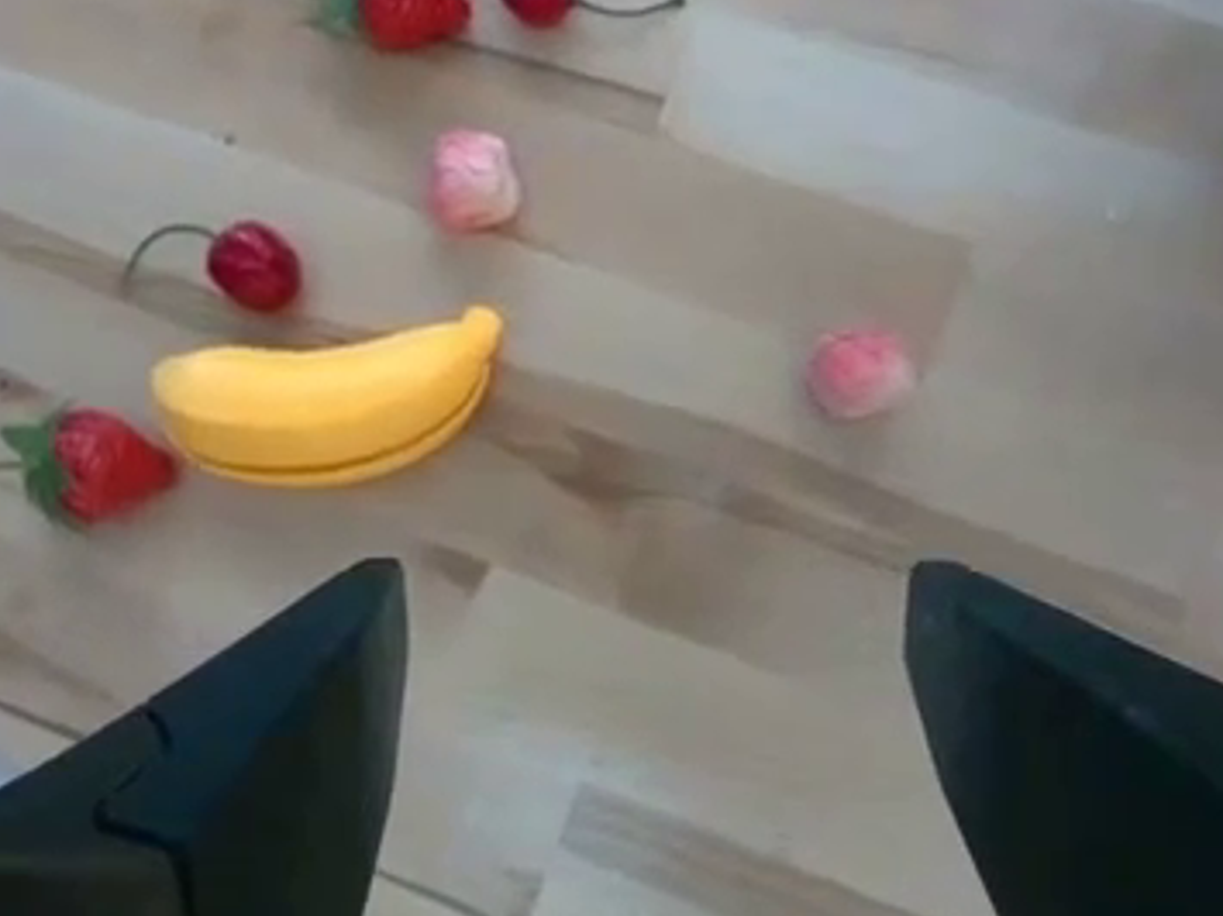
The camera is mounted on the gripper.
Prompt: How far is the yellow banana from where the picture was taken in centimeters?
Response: Somewhere near 29.2 cm.

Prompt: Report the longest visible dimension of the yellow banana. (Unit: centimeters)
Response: Approximately 8.8 cm.

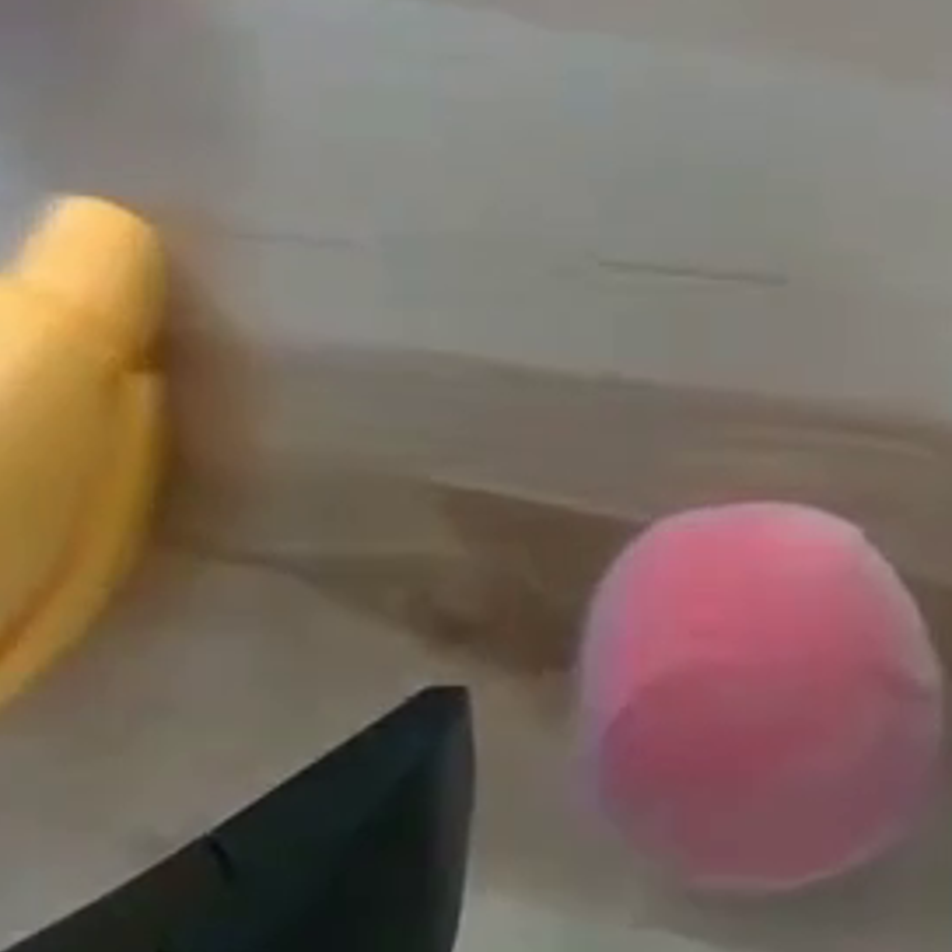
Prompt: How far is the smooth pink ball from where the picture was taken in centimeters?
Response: Somewhere near 9.3 cm.

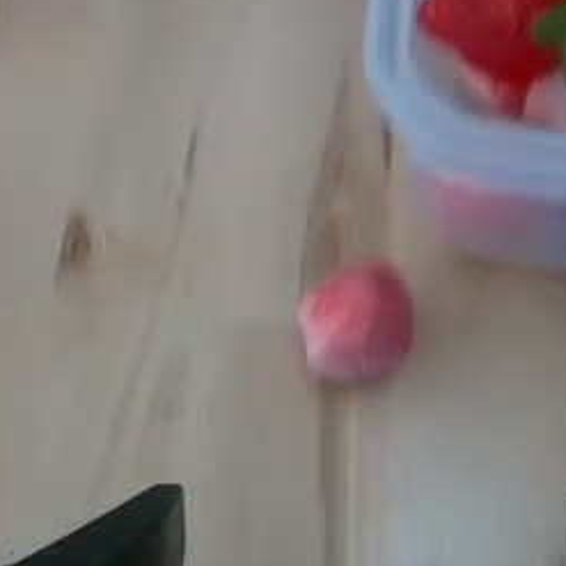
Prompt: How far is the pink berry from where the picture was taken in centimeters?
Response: Somewhere near 17.0 cm.

